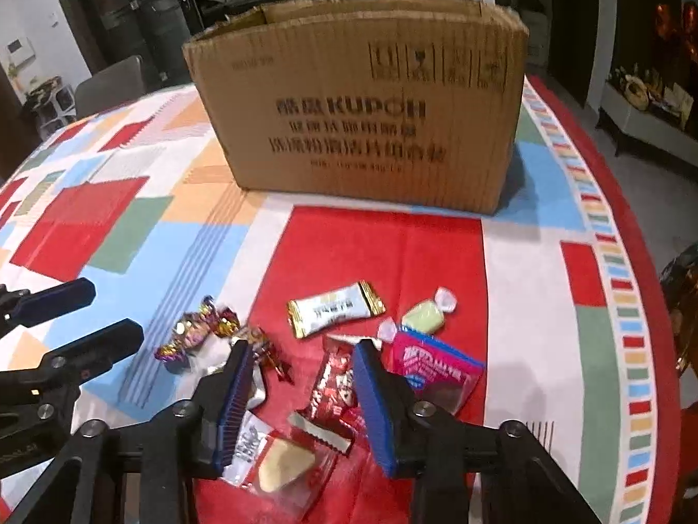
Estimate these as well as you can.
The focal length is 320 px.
To drag the open cardboard box at (x=365, y=110) across to the red packet at (x=331, y=387), does it go up or down in the image? Format: JSON Answer: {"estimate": "down"}
Horizontal position check: is the biscuit right or left of the green candy at (x=423, y=316) in the image? Format: JSON Answer: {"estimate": "left"}
To reach the open cardboard box at (x=365, y=110), which vertical direction in the picture must the biscuit travel? Format: JSON Answer: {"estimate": "up"}
